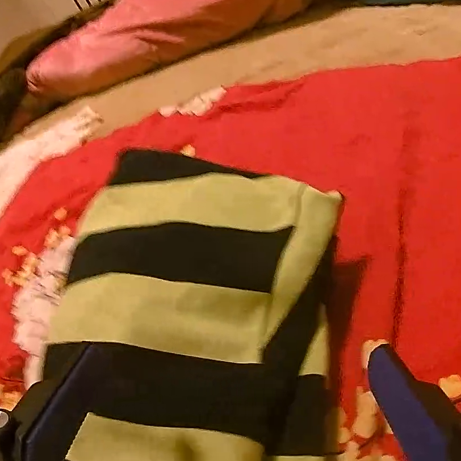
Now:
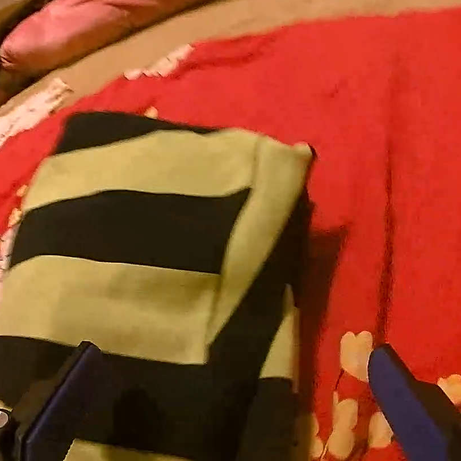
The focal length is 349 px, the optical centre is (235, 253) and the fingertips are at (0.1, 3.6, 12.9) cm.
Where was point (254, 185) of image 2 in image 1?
[296, 224]
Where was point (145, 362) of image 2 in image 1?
[209, 362]
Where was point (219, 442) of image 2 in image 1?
[269, 425]
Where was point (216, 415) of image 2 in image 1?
[266, 403]
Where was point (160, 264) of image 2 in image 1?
[221, 284]
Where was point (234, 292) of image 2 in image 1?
[281, 308]
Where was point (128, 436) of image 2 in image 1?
[196, 424]
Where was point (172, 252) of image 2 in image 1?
[230, 275]
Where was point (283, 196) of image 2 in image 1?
[320, 233]
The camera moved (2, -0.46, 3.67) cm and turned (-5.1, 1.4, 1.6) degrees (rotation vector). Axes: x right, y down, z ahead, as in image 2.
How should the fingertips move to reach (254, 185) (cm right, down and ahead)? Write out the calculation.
Match in image 1: (296, 224)
Lens distortion: small
With the camera's turn undone = (296, 224) rotated by (5.1, -1.4, -1.6) degrees = (287, 191)
Shift in x = 287 - 254 = 33 px
Pixels from centre = 287 - 235 = 52 px
Depth = (focal length · move right - pixels from centre · move ahead) / shift = (349 · 2 - 52 · 3.67) / 33 = (698 - 190.84) / 33 = 507.16 / 33 = 15.4 cm
Right of the camera = (x - centre x) · depth / focal length = (254 - 235) · 15.4 / 349 = 0.8 cm
Down from the camera = (y - centre y) · depth / focal length = (185 - 253) · 15.4 / 349 = -3.0 cm
Offset = (right, down, depth) - fingertips = (0.8, -3.0, 15.4) - (0.1, 3.6, 12.9) = (0.7, -6.6, 2.5) cm
Is that point where the fingertips would close? no
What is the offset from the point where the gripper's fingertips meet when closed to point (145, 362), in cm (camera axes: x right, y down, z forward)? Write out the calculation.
Match in image 1: (209, 362)
Lens distortion: small
With the camera's turn undone = (209, 362) rotated by (5.1, -1.4, -1.6) degrees = (204, 330)
Shift in x = 204 - 145 = 59 px
Pixels from centre = 204 - 235 = -31 px
Depth = (focal length · move right - pixels from centre · move ahead) / shift = (349 · 2 - (-31) · 3.67) / 59 = (698 - (-113.77)) / 59 = 811.77 / 59 = 13.8 cm
Right of the camera ≈ -3.8 cm
Down from the camera ≈ 4.6 cm
Offset = (right, down, depth) - fingertips = (-3.8, 4.6, 13.8) - (0.1, 3.6, 12.9) = (-3.9, 1.0, 0.9) cm
Is that point where the fingertips would close? maybe
